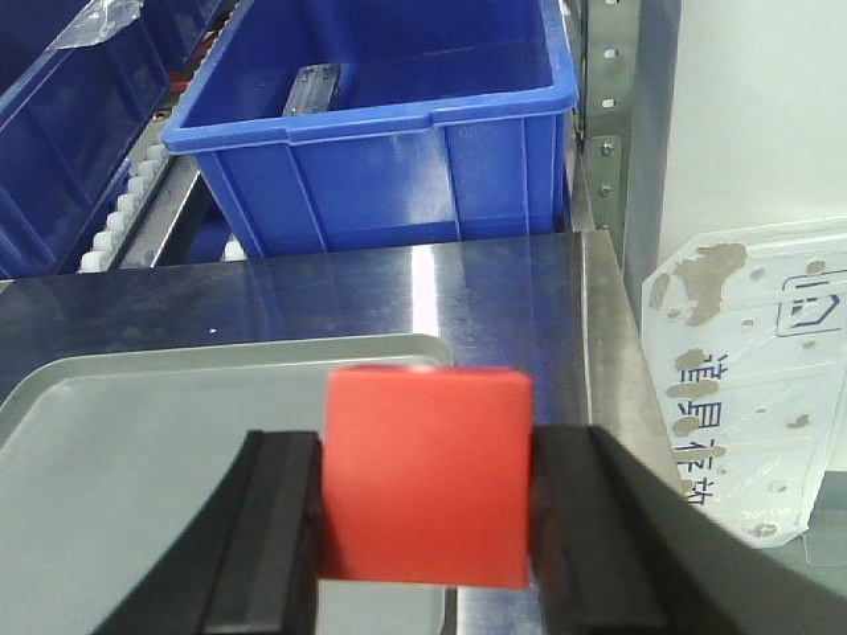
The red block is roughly 3.3 centimetres across.
